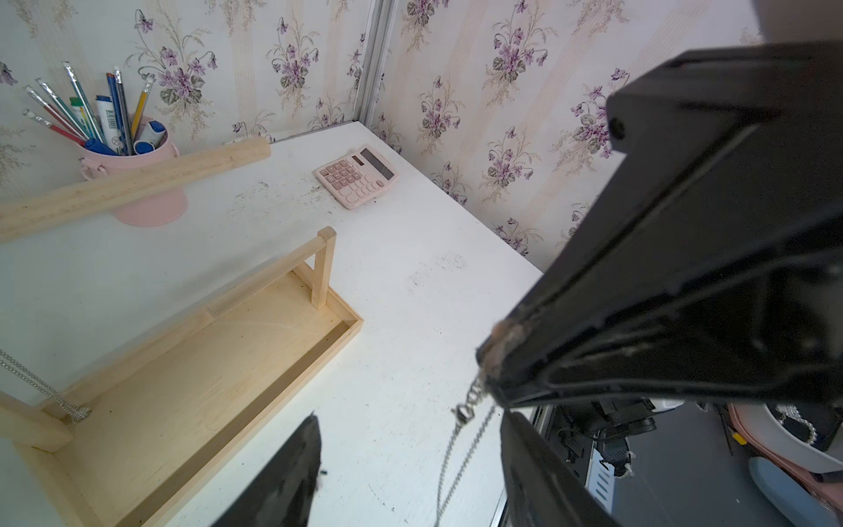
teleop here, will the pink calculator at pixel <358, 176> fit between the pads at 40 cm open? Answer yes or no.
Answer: yes
